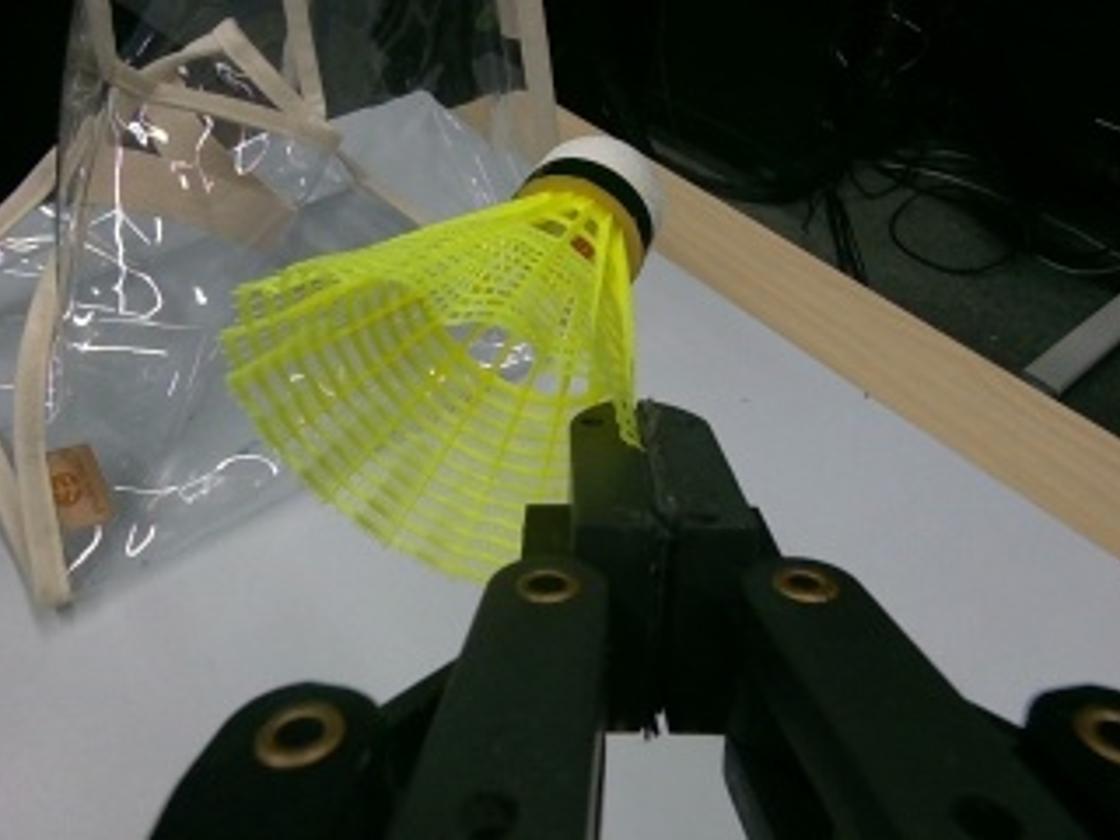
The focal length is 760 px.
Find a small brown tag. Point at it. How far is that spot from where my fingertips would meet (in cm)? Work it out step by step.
Where the fingertips would meet: at (629, 463), depth ≈ 11.2 cm
Small brown tag: at (78, 484), depth ≈ 28.6 cm
Ahead = object depth - fingertip depth = 28.6 - 11.2 = 17.4 cm
Right of the fingertips ≈ -19.5 cm
Down from the fingertips ≈ 1.8 cm
Distance = √(ahead² + right² + down²) = √(17.4² + (-19.5)² + 1.8²) = 26.2 cm
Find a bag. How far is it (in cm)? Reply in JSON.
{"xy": [288, 127], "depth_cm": 33.3}
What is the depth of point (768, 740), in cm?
7.0
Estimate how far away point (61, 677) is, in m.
0.263
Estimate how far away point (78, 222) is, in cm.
29.7
